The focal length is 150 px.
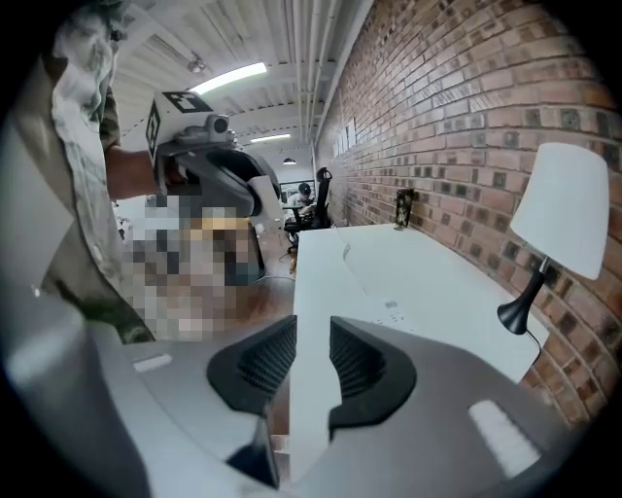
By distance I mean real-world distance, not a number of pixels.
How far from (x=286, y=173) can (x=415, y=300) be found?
4682 millimetres

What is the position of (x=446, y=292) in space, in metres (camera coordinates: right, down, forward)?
(0.329, 0.115, 0.279)

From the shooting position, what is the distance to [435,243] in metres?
0.498

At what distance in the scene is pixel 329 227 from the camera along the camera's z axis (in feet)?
6.082

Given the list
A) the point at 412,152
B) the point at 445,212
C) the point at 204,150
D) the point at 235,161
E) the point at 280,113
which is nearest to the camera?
the point at 204,150

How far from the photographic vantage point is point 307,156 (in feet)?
13.114

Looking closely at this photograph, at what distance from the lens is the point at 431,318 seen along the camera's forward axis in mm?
230

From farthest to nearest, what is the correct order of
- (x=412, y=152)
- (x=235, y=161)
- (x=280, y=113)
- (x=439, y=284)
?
(x=280, y=113) → (x=412, y=152) → (x=439, y=284) → (x=235, y=161)

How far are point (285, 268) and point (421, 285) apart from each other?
1.557 meters

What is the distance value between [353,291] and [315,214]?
4.892 feet

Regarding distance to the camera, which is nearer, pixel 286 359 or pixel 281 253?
pixel 286 359

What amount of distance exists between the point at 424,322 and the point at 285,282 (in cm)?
140.0

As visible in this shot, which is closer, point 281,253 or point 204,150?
point 204,150

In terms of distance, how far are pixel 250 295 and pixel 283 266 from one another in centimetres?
56.2

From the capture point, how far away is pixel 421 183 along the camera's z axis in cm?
55.8

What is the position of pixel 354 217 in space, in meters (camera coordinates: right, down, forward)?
(0.469, -0.324, 1.628)

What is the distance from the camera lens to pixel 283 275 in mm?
1615

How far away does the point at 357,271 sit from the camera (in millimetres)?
397

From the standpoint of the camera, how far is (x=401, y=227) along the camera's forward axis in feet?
2.183

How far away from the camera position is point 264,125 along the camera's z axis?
11.484 ft

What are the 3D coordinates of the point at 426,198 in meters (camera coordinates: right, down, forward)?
(0.504, -0.209, 0.545)

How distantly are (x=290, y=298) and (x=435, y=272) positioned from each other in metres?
1.179

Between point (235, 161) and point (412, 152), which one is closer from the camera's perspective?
point (235, 161)
